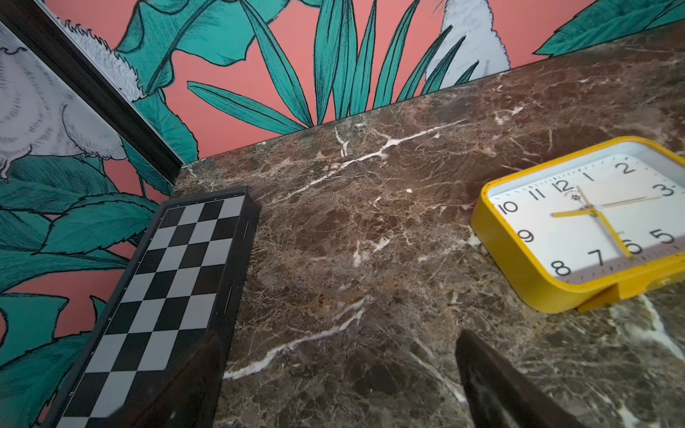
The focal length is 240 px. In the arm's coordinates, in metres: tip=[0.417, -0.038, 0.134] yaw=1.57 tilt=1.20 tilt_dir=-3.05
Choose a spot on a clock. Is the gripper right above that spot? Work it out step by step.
Clock: pixel (579, 223)
Going straight down, the gripper lands at: (372, 385)
Gap right in the image ≈ 0.173 m
Gap up in the image ≈ 0.088 m
Image right, in the arm's axes = (cos(yaw), sin(yaw)) = (cos(1.57), sin(1.57)) = (0.001, 1.000)
Image up, in the arm's axes = (-sin(yaw), cos(yaw)) = (-1.000, 0.001)
Move = gap right × image right + gap up × image up = 0.173 × (0.001, 1.000) + 0.088 × (-1.000, 0.001) = (-0.088, 0.173) m
Goal = tip + move = (0.417, -0.038) + (-0.088, 0.173) = (0.329, 0.135) m
Distance to move = √((-0.088)² + 0.173²) = 0.194 m
Lined up (within 0.02 m)? 0.194 ≥ 0.02, so no
